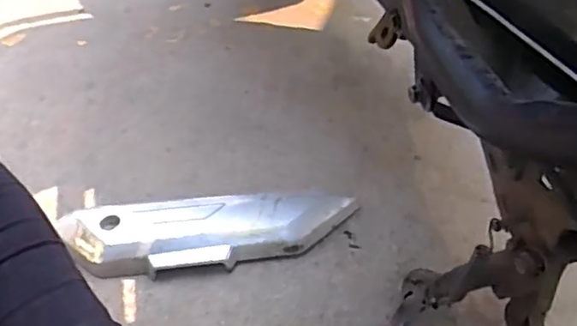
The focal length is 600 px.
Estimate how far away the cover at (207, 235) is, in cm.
66.0
